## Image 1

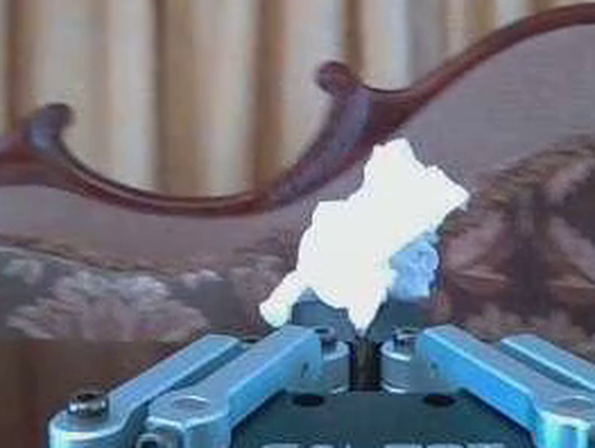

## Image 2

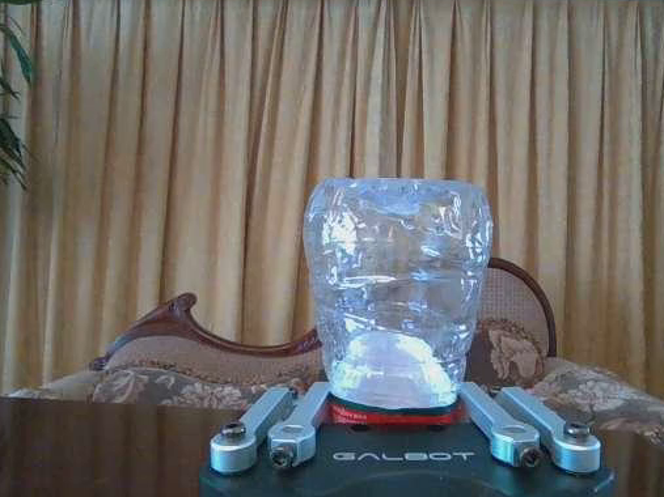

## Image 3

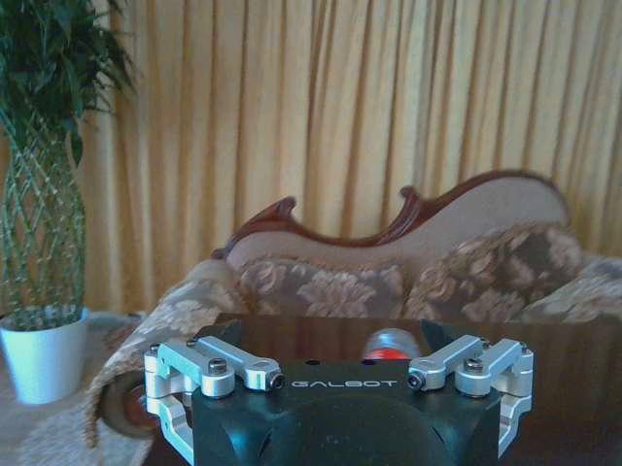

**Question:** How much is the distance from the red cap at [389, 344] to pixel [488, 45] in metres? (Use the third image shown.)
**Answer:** 2.4

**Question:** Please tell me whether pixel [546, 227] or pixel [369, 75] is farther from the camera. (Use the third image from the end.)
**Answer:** pixel [369, 75]

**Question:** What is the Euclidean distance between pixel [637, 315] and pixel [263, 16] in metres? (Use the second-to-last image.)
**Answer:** 2.3

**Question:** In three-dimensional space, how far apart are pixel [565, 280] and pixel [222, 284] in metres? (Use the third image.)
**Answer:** 1.4

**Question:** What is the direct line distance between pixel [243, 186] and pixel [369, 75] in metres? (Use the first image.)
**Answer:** 0.4

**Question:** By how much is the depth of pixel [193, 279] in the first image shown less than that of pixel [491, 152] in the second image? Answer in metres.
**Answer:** 0.9

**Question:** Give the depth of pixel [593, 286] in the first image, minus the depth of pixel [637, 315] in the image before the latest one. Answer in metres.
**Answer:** -0.9

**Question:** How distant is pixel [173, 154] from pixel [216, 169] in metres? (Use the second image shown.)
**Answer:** 0.2

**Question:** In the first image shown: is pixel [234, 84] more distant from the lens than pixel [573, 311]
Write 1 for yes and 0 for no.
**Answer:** 1

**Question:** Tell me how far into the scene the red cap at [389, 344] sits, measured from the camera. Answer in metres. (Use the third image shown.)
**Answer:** 0.4

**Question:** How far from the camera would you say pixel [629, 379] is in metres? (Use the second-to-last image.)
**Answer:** 2.3

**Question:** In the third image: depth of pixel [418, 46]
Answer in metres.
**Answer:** 2.2

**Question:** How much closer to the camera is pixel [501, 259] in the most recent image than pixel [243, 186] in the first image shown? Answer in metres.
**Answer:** 0.7

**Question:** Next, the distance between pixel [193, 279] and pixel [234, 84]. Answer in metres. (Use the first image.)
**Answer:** 0.8

